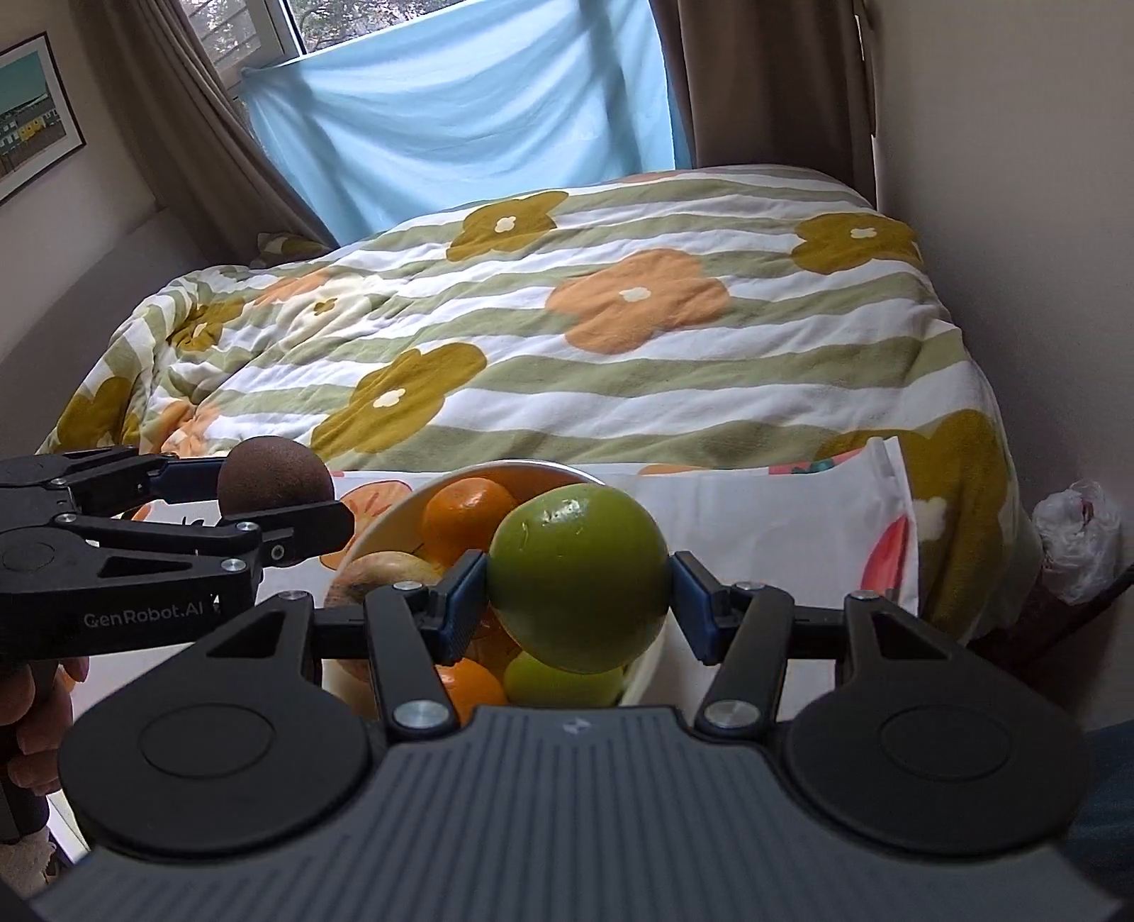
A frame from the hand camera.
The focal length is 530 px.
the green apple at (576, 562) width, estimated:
4.5 cm
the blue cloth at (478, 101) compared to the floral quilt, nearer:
the floral quilt
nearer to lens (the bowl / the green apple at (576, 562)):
the green apple
